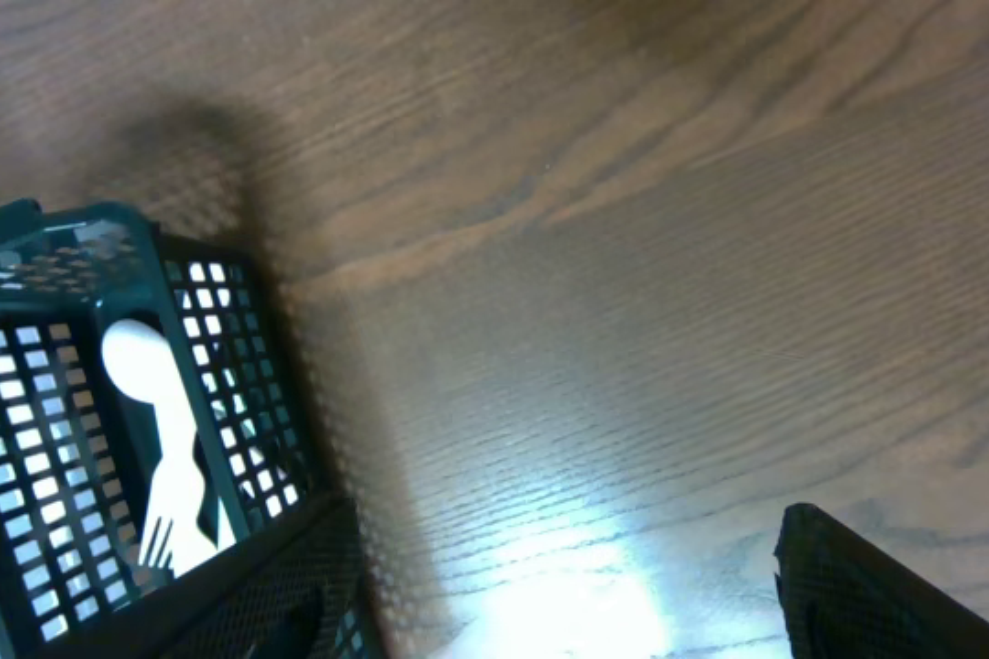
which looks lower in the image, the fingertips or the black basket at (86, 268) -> the fingertips
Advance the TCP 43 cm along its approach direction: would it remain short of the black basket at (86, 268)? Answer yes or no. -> no
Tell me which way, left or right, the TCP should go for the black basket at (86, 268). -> left
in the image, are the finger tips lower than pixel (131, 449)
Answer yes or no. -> yes
